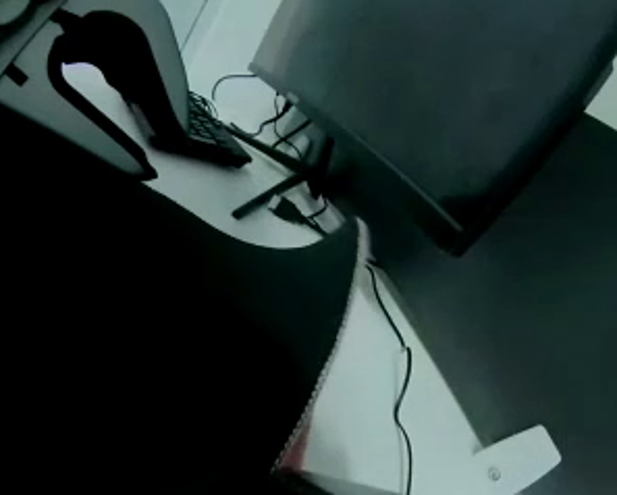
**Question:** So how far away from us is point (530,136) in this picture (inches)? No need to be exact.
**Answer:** ~6in

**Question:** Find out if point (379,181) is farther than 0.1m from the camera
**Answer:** yes

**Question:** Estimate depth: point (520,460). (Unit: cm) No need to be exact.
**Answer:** ~18cm

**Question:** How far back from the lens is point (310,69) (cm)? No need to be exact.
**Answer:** ~39cm

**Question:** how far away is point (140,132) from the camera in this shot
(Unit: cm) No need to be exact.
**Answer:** ~33cm

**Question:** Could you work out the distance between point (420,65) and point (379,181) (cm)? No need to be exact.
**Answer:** ~10cm

